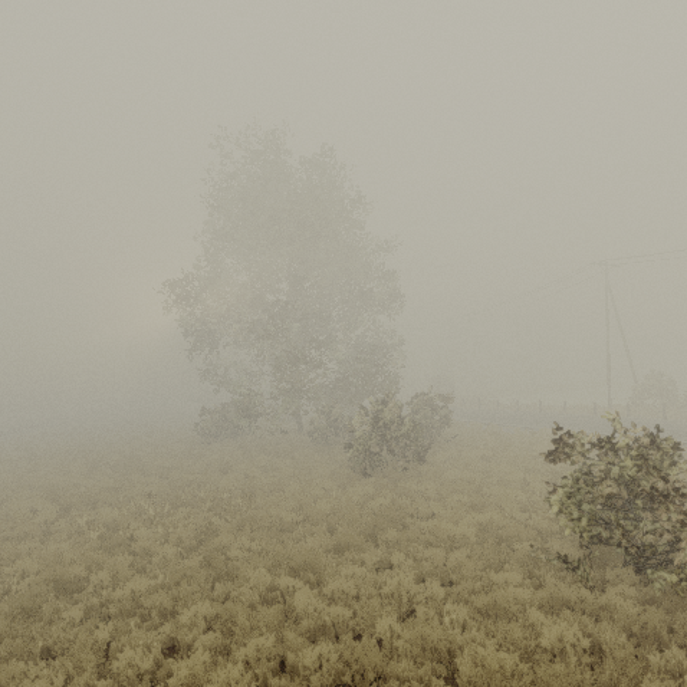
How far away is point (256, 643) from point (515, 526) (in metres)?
6.13

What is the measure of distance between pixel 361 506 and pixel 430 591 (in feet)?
19.1

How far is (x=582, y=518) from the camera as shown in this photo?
24.5 ft

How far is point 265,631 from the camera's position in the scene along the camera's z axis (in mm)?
6510

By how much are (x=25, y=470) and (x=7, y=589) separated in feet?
56.1

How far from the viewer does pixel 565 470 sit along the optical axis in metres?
15.6

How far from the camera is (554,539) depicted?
31.7 ft

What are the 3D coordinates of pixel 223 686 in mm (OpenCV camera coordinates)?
(-1523, 4358, 5576)

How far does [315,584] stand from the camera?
28.4ft

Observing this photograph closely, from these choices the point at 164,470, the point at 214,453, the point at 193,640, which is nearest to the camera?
the point at 193,640

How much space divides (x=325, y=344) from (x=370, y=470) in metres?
11.2

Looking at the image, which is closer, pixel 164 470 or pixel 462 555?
pixel 462 555

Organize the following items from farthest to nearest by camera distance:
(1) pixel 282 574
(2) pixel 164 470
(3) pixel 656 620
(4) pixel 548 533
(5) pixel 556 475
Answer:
(2) pixel 164 470, (5) pixel 556 475, (4) pixel 548 533, (1) pixel 282 574, (3) pixel 656 620

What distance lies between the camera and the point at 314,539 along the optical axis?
10.3 meters

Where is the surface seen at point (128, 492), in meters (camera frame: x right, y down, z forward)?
(-7.78, 5.43, 16.35)

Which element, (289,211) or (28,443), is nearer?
(289,211)

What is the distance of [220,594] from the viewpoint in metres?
8.48

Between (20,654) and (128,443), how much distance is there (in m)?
25.9

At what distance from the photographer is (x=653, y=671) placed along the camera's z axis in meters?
5.68

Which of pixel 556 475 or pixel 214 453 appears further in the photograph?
pixel 214 453

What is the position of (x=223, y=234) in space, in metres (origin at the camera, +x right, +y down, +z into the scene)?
(-7.99, -7.12, 31.13)
